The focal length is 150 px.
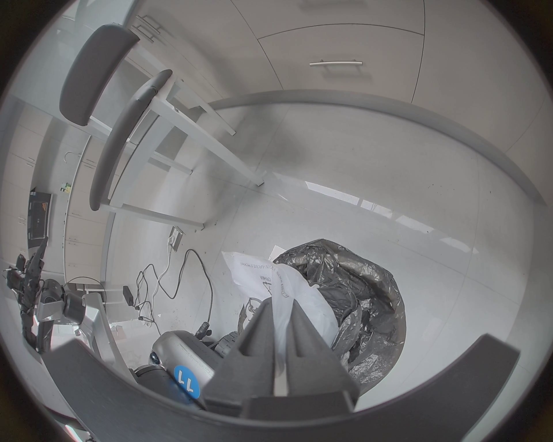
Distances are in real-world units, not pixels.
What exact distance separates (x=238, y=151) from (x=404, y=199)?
674 millimetres

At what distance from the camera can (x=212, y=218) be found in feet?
2.02

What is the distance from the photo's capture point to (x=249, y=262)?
0.09 m

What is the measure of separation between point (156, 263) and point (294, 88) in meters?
1.17

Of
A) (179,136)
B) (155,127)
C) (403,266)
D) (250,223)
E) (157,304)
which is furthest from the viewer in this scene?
(179,136)

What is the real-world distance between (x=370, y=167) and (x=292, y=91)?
1.528 feet

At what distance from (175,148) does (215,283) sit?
96.2cm

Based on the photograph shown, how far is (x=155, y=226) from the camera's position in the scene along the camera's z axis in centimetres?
83.6

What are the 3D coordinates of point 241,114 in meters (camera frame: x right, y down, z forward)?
(-0.194, -0.591, 0.707)

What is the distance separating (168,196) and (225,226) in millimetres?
597

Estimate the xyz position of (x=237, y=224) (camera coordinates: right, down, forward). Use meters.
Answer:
(-0.147, 0.013, 0.553)

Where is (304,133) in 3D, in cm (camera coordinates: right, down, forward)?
(10.7, -33.9, 52.1)

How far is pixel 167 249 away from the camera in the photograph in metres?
0.72

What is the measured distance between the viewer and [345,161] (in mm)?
438

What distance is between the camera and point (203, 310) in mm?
543

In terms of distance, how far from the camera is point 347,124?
45.8cm

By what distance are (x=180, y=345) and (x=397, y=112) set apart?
3.329 ft

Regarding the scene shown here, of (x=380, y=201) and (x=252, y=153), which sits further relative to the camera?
(x=252, y=153)

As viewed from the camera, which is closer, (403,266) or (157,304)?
(403,266)

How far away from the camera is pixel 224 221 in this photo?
1.915ft

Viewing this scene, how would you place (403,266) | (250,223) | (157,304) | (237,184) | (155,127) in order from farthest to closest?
(157,304) > (237,184) > (250,223) > (403,266) > (155,127)

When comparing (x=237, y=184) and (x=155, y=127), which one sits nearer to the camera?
(x=155, y=127)

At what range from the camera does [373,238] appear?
365 millimetres
